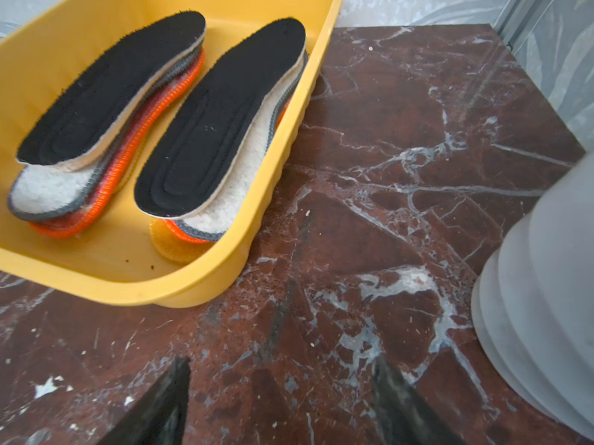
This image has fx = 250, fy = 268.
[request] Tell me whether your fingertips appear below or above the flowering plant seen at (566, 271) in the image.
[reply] Below
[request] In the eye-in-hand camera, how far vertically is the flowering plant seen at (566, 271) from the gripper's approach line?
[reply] Up 35 millimeters
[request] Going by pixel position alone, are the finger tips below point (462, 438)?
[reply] No
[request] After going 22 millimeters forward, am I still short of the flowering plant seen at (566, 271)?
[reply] No
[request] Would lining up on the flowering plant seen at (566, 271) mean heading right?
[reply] Yes
